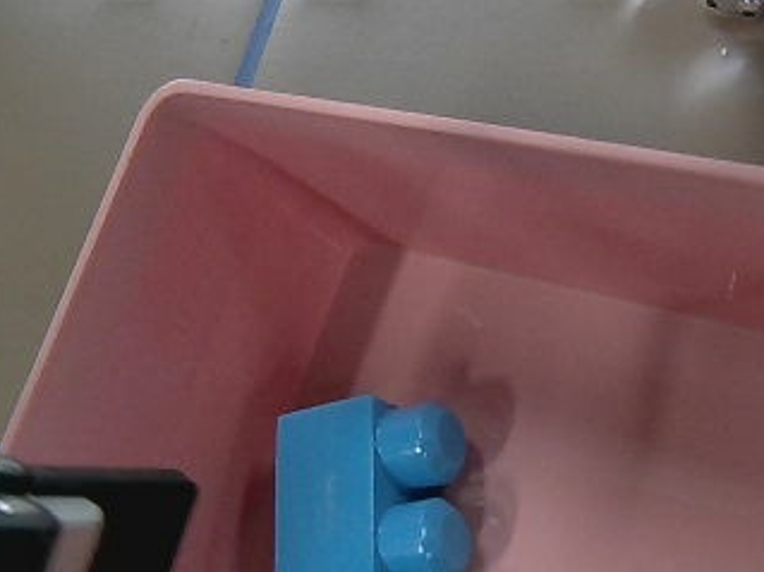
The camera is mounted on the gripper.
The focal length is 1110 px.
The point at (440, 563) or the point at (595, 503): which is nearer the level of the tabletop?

point at (595, 503)

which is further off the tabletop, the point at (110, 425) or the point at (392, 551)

point at (110, 425)

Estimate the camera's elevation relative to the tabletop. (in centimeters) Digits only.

31.6

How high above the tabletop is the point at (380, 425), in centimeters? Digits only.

3.4

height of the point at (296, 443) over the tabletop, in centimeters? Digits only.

3.7

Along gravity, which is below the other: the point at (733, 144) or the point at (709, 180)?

point at (733, 144)

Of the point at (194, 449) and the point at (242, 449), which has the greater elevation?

point at (194, 449)

